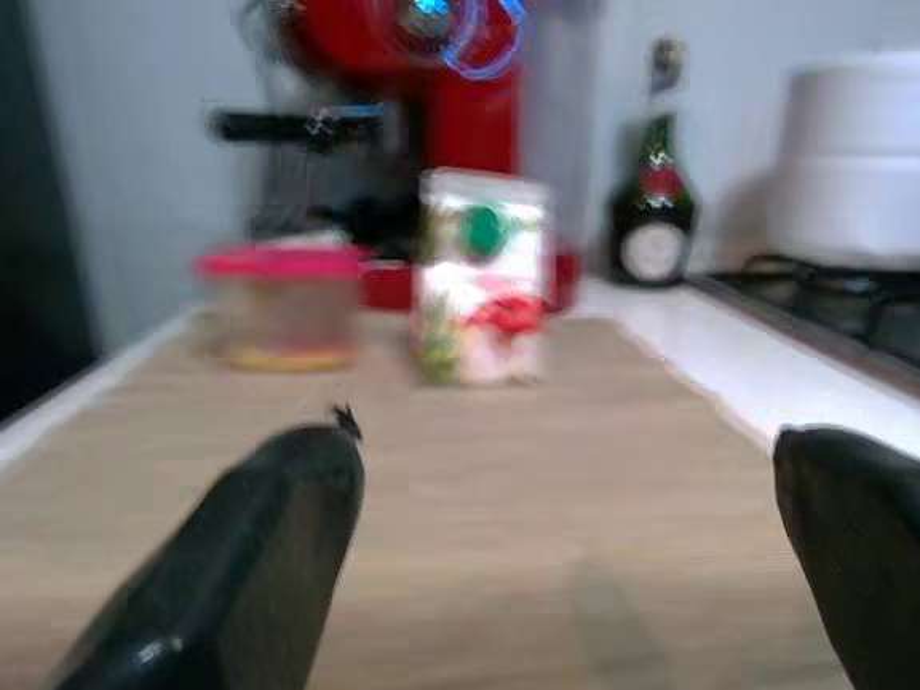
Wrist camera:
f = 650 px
[request] Figure out the length of the small carton. Measure in cm. Just the number.
[reply] 12.2
[request] Give me the width of the dark green bottle, please. Measure in cm. Just the number.
[reply] 8.6
[request] What's the grasp width for the small carton? Measure in cm. Just the number.
[reply] 7.3
[request] What would the dark green bottle measure tip to tip? Measure in cm. Just the number.
[reply] 17.3
[request] For this photo, is the small carton or the dark green bottle closer to the camera?
[reply] small carton
[request] Between the dark green bottle at 655,206 and the small carton at 481,307, what's the distance? Measure in cm. Just the number.
[reply] 36.5
